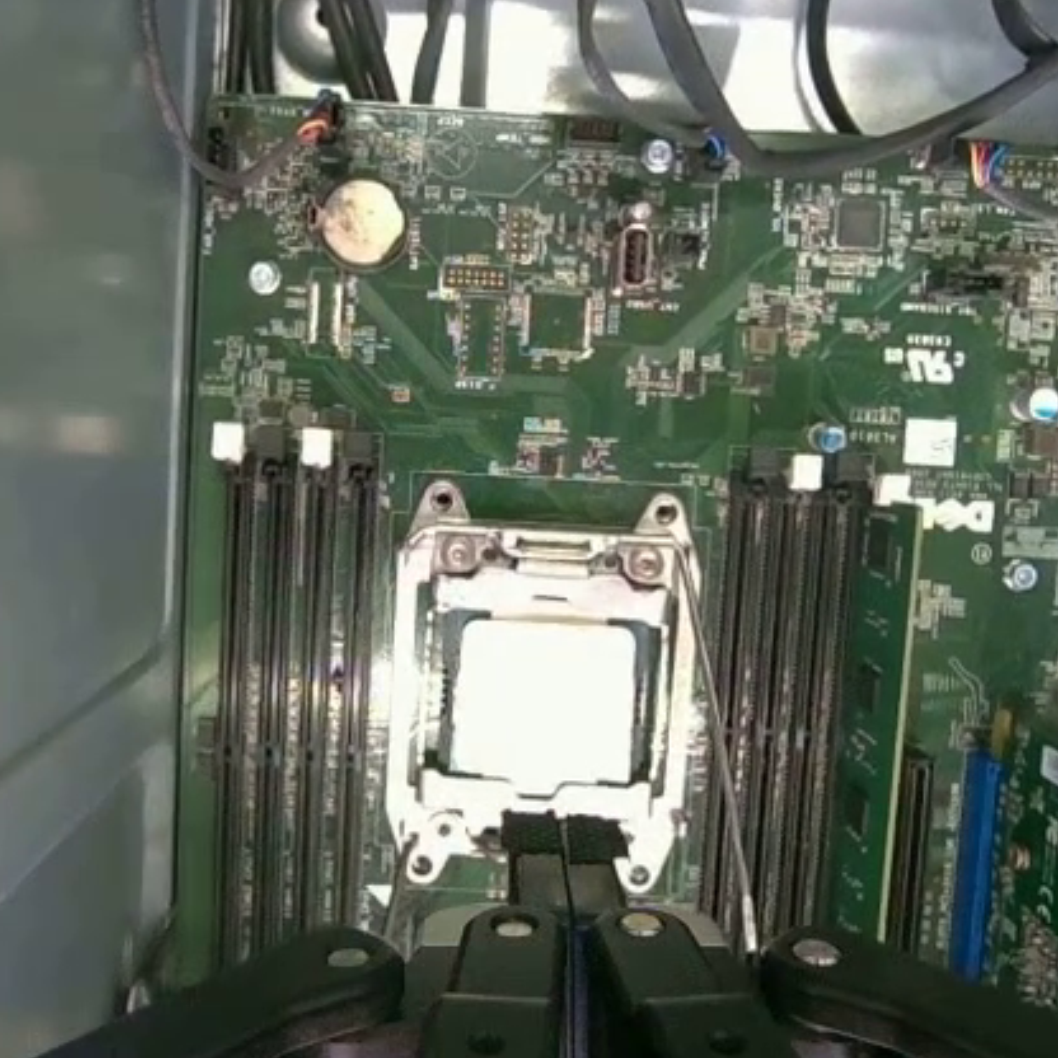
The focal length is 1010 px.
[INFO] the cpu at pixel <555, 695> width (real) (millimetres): 46
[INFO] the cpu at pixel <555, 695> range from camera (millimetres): 250
